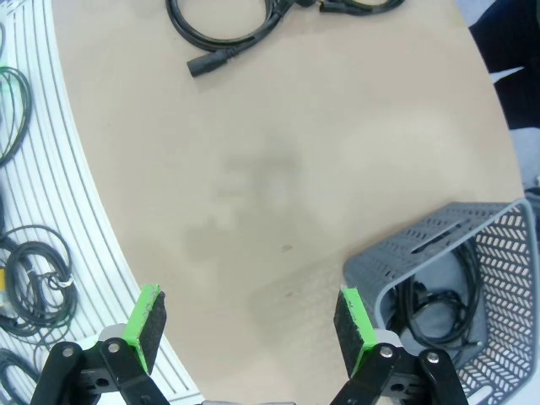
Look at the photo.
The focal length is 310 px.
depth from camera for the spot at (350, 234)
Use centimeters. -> 36.9 cm
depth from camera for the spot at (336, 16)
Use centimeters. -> 34.3 cm
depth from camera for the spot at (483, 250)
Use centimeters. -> 36.2 cm
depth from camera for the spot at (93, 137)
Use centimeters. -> 33.3 cm
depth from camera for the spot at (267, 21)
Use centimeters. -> 32.4 cm
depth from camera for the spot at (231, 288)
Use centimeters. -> 36.3 cm
